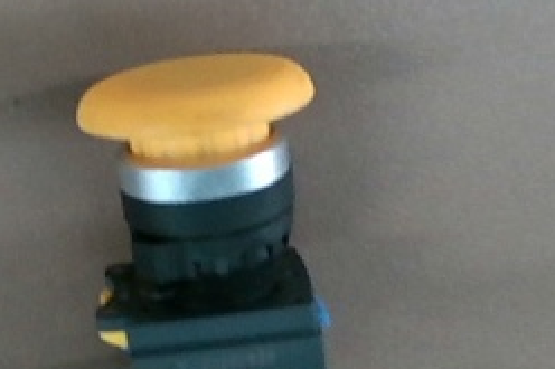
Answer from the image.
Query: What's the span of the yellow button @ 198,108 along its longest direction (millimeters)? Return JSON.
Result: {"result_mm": 39}
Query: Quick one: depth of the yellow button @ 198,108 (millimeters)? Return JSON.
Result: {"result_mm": 142}
